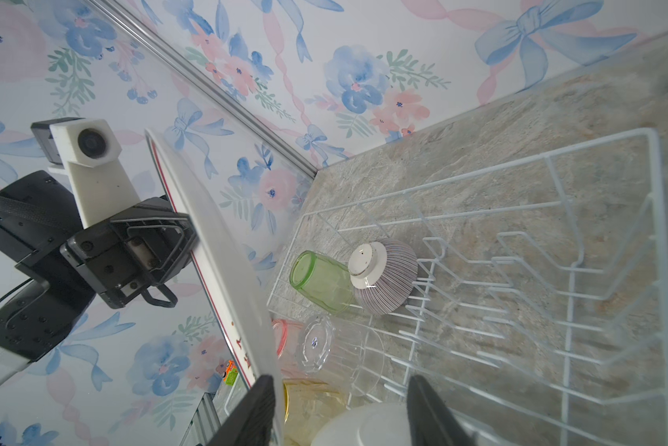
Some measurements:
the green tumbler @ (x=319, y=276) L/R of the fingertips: Left
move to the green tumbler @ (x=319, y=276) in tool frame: 2.9 cm left; 14.9 cm down; 28.2 cm forward
